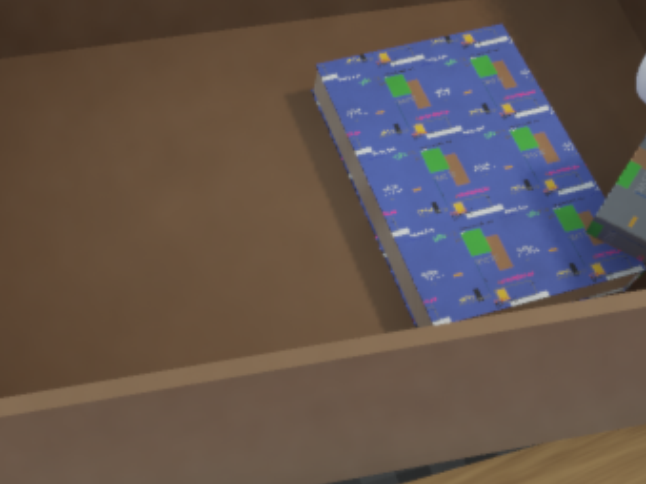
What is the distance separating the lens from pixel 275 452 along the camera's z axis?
1.518 feet

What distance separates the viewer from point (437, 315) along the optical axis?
1.941ft

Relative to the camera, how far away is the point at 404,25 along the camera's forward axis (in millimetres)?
766

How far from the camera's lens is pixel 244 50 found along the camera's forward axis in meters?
0.729

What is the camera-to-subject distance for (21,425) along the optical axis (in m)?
0.340

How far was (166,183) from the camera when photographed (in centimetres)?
65.2

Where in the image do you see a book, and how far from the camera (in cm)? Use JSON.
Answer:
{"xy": [467, 178], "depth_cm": 65.4}

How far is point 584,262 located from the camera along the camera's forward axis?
0.630 meters

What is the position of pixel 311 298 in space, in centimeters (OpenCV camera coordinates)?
(-1.0, 4.1, 61.9)

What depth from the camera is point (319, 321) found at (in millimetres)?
611
